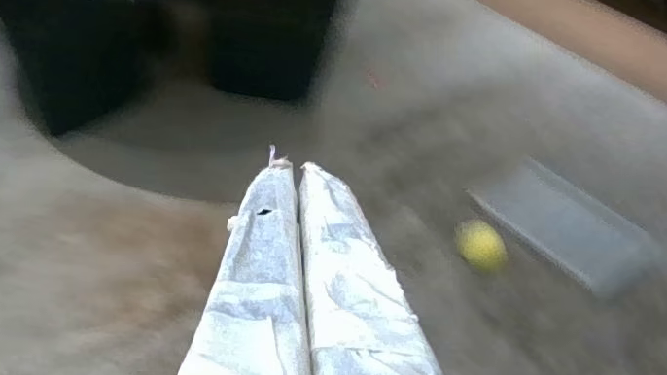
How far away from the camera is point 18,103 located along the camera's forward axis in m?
1.221

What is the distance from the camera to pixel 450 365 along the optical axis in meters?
0.922

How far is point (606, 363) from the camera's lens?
96.8 cm

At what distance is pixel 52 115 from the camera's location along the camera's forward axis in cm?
110.2

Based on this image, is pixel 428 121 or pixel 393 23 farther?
pixel 393 23

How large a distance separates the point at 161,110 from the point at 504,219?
2.272 ft

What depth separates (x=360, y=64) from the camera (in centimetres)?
149.1

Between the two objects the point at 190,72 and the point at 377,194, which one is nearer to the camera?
the point at 377,194

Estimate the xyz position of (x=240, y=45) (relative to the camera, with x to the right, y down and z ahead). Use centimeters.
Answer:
(-18.9, -28.2, 124.5)

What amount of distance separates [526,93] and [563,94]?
0.283 ft

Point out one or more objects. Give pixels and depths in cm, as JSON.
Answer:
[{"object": "ball", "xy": [479, 246], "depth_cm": 104.1}]

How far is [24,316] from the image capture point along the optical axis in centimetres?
85.8

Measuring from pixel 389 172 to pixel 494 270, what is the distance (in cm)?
27.1

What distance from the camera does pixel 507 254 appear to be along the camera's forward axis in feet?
3.621

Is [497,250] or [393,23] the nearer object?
[497,250]

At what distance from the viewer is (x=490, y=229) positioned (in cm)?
114.1

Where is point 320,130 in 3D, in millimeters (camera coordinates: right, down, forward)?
(-33, -113, 1284)

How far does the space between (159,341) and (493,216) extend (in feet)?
2.057
